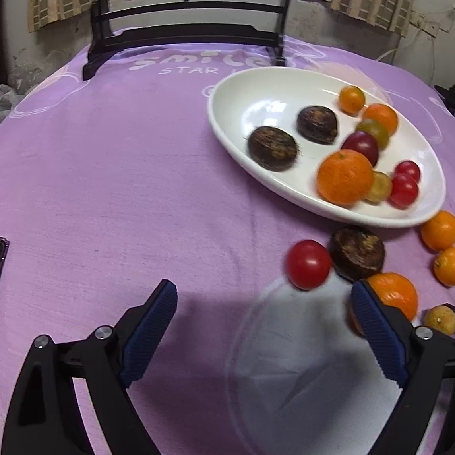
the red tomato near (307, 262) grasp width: 2.8 centimeters
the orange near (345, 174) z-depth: 16.1 centimeters
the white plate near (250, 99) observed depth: 25.3 centimeters
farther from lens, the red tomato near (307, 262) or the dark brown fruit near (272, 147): the dark brown fruit
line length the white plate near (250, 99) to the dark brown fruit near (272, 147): 11.0 centimeters
